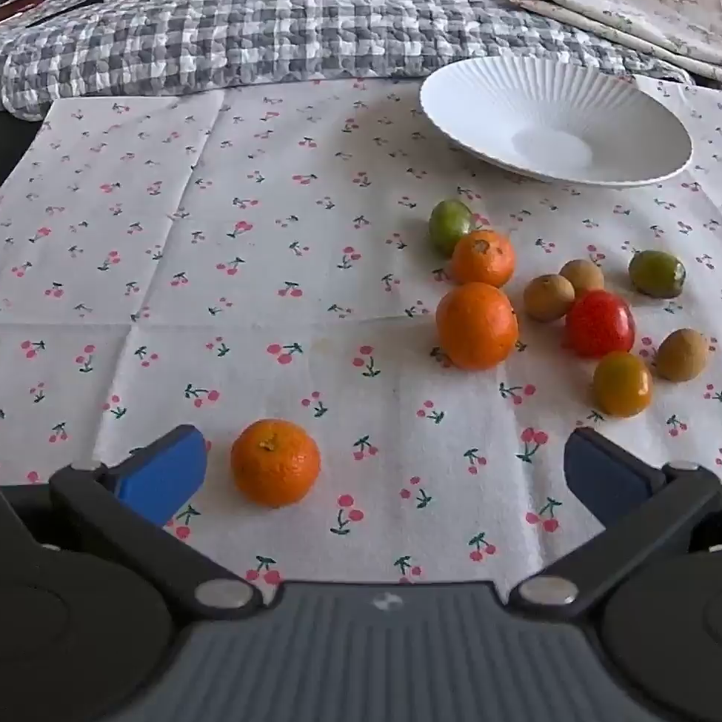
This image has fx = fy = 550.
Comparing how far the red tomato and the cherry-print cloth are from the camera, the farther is the cherry-print cloth.
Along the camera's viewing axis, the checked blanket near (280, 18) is 48.2 cm out.
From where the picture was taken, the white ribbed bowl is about 42.9 cm away.
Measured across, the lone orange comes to 3.7 cm.
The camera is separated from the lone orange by 20.2 cm.
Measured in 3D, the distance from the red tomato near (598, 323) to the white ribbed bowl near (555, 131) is 23.5 cm.
